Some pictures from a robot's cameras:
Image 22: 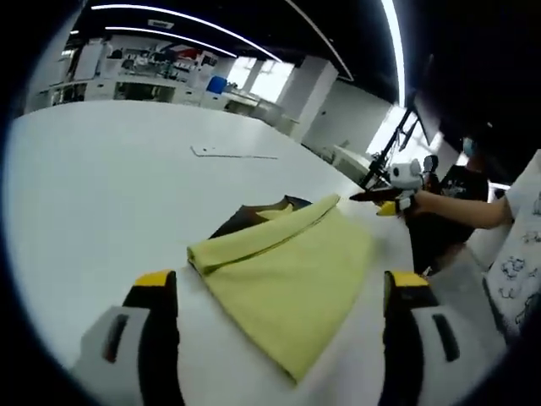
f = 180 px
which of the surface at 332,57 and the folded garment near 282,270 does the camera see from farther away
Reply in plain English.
That's the surface at 332,57.
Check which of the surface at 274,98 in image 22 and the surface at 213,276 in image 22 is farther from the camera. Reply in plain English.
That would be the surface at 274,98 in image 22.
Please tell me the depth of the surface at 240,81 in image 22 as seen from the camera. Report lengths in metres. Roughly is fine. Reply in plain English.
I'd say 5.8m.
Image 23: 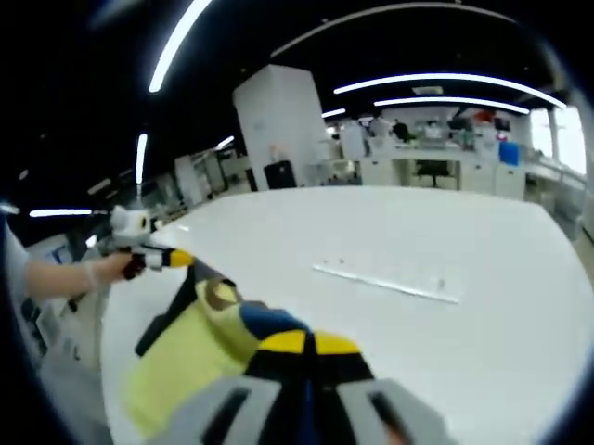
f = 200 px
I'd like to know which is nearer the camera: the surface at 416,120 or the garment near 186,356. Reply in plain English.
It's the garment near 186,356.
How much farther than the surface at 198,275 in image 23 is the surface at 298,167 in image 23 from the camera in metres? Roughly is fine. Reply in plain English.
Depth difference is 2.5m.
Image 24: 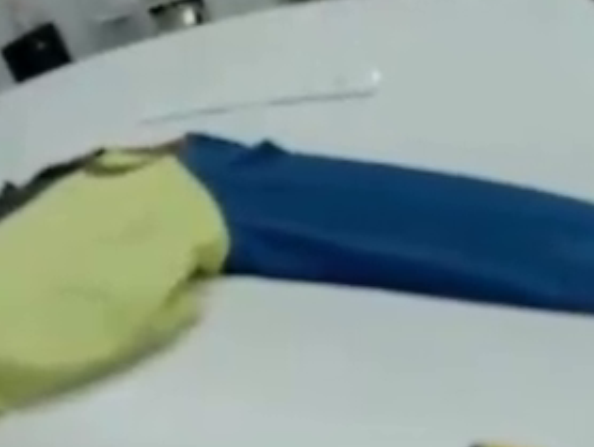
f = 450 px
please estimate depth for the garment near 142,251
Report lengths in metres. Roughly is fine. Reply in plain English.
It's roughly 0.3m from the lens.
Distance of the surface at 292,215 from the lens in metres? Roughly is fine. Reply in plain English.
It's about 0.3m away.
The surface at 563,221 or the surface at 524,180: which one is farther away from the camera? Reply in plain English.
That would be the surface at 524,180.
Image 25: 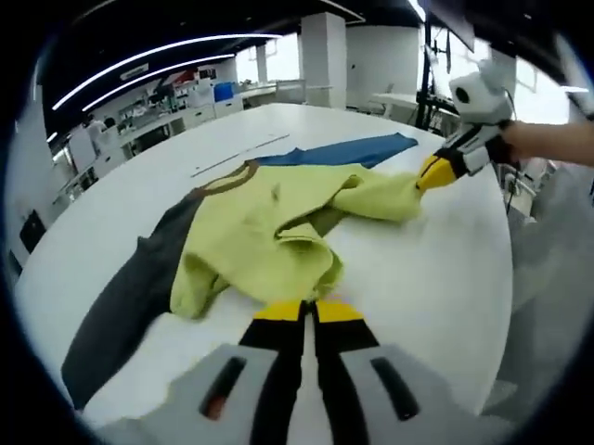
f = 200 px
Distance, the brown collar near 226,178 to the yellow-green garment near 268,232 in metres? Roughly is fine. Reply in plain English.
It's about 0.2m.
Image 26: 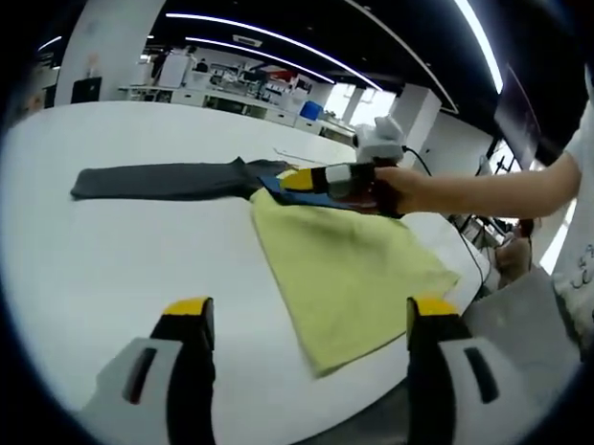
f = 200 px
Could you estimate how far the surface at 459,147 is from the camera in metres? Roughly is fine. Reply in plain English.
Approximately 3.6m.
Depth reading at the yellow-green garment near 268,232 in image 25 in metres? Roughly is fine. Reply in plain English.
Close to 0.2m.
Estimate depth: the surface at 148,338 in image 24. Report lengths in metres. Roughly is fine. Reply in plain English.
Looks like 0.2m.
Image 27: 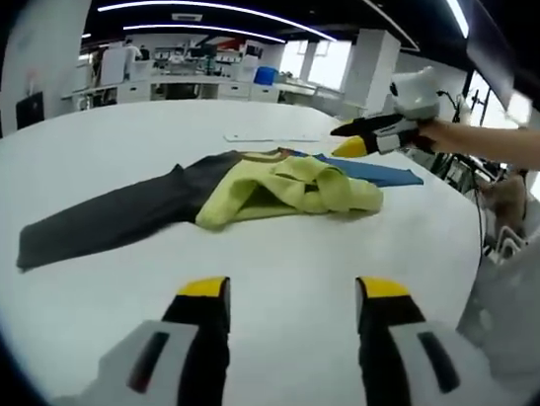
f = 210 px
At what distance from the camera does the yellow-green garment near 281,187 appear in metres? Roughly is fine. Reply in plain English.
The yellow-green garment near 281,187 sits about 0.3m away.
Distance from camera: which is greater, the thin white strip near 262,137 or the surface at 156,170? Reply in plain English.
The more distant is the thin white strip near 262,137.
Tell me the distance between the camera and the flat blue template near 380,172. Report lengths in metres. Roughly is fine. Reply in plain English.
The camera is 0.5m from the flat blue template near 380,172.
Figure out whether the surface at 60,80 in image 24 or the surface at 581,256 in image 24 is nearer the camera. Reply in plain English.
the surface at 581,256 in image 24
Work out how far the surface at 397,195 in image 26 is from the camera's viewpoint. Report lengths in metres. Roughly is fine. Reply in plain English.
Roughly 0.3m from the viewpoint.
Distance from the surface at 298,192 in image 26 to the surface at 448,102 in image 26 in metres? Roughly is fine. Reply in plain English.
About 5.5m, straight-line.
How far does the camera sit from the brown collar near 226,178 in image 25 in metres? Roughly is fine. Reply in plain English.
It's roughly 0.3m from the lens.
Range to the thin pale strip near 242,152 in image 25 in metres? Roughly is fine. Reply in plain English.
About 0.4m from the camera.
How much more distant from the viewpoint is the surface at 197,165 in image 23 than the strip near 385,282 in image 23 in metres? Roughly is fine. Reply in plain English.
Looks like 4.4m.
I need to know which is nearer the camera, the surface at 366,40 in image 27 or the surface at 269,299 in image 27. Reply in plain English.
That's the surface at 269,299 in image 27.
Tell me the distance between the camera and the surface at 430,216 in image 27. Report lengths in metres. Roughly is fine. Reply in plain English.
Close to 0.4m.
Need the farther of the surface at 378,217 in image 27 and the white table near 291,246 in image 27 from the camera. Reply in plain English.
My answer is the surface at 378,217 in image 27.
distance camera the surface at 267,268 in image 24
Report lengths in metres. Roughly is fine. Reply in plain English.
Close to 0.3m.
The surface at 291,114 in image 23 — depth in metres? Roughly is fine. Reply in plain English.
Estimated at 2.5m.
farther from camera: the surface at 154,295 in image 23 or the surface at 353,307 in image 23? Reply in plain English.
The more distant is the surface at 154,295 in image 23.
